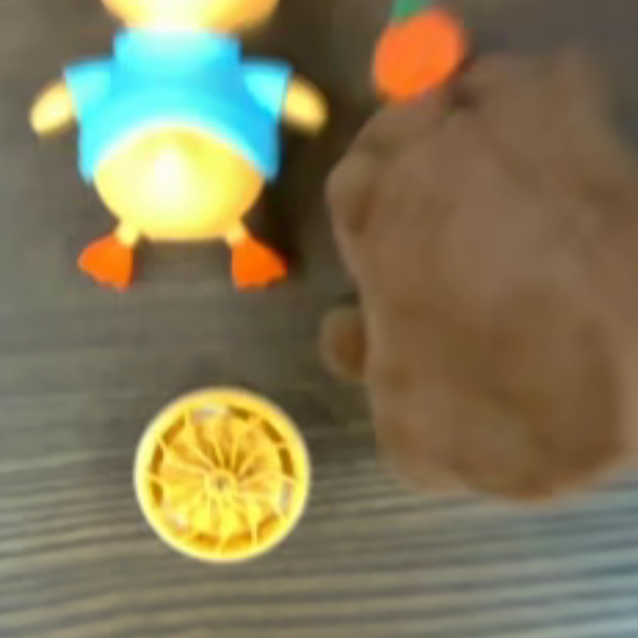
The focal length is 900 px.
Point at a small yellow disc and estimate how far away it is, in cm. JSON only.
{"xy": [219, 448], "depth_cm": 26.1}
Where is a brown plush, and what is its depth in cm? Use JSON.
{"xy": [534, 341], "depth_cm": 20.1}
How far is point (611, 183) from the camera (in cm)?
20.0
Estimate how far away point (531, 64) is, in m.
0.220
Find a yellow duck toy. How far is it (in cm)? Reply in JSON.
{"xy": [178, 106], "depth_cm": 22.8}
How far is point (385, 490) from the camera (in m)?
0.285
